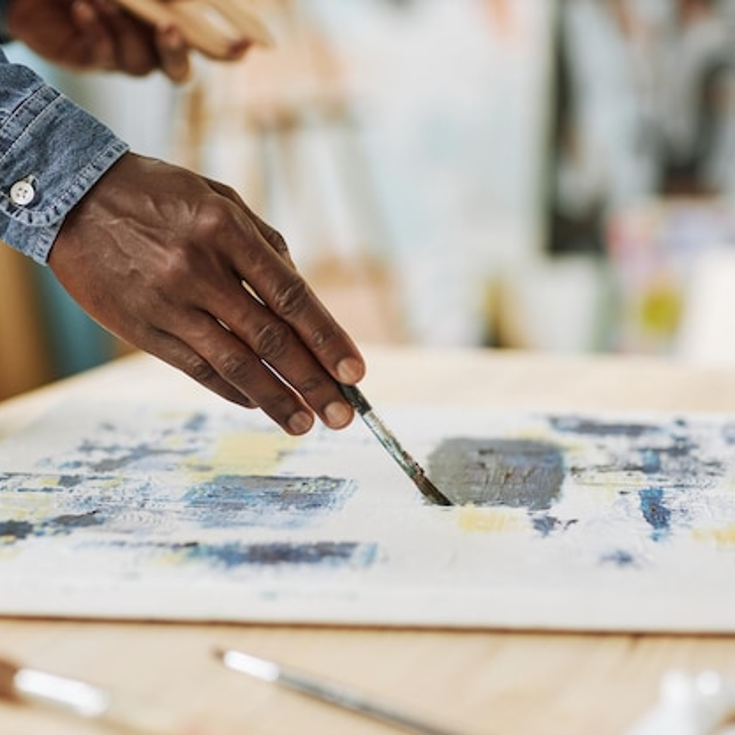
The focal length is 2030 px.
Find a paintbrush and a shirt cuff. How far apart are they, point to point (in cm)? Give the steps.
Paintbrush: pixel (393, 445), depth ≈ 104.8 cm
Shirt cuff: pixel (37, 171), depth ≈ 99.2 cm
Difference across the image ≈ 22.2 cm
Depth difference = 104.8 - 99.2 = 5.6 cm
Distance = √(difference across the image² + depth difference²) = √(22.2² + 5.6²) = 22.9 cm
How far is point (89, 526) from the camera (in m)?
0.991
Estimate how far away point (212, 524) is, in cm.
99.4
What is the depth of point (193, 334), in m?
0.997
